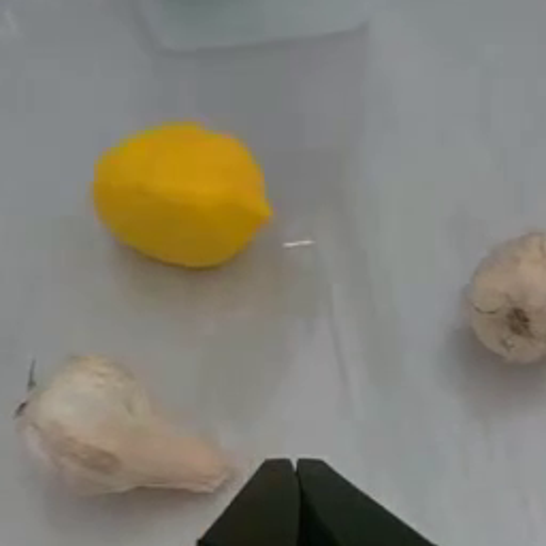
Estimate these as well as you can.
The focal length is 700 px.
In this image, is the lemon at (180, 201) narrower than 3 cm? No
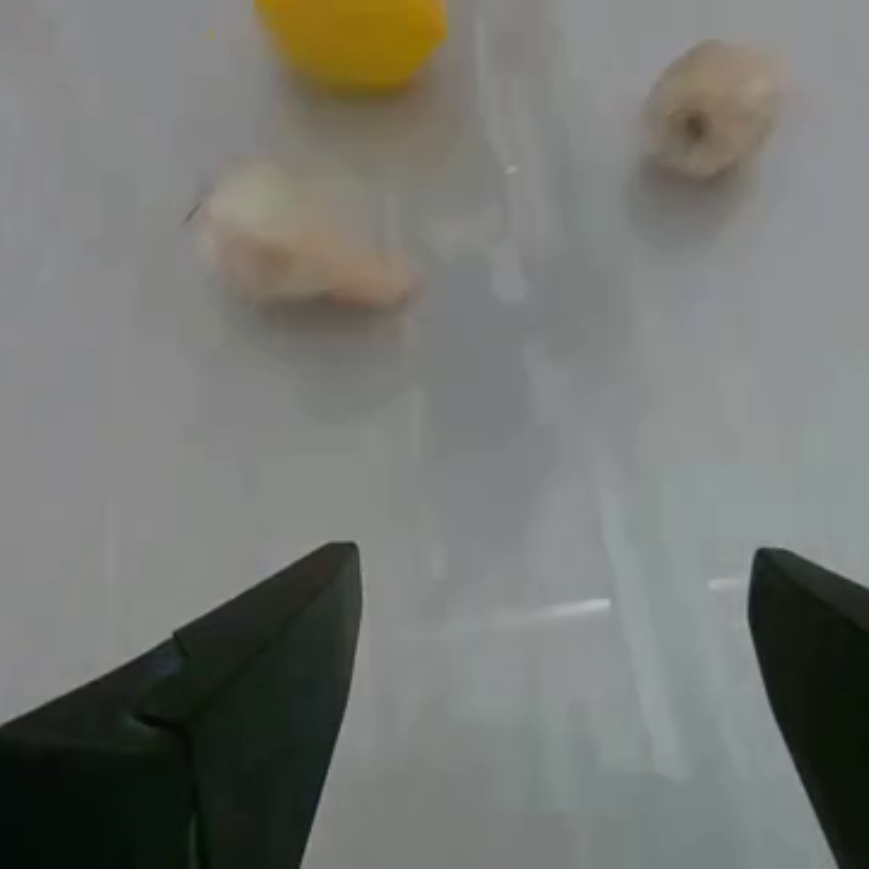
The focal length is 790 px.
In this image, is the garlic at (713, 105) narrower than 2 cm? No
